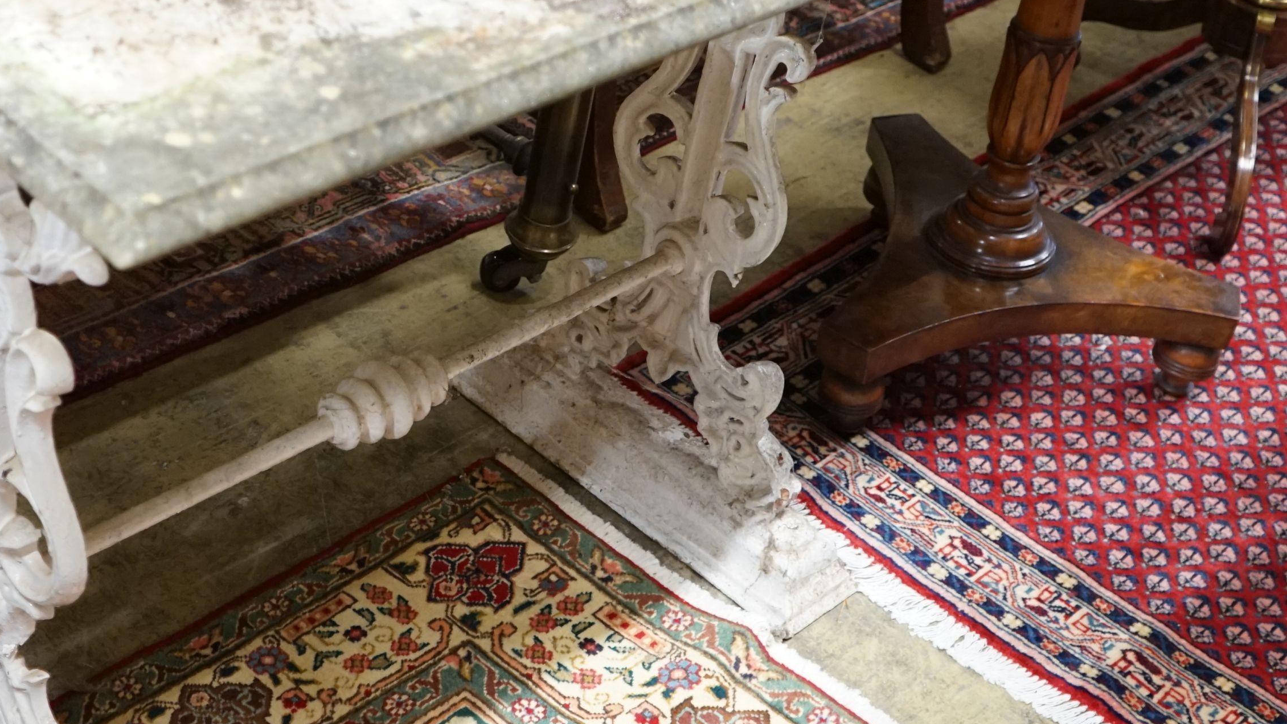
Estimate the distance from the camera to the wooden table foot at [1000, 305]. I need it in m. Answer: 2.84
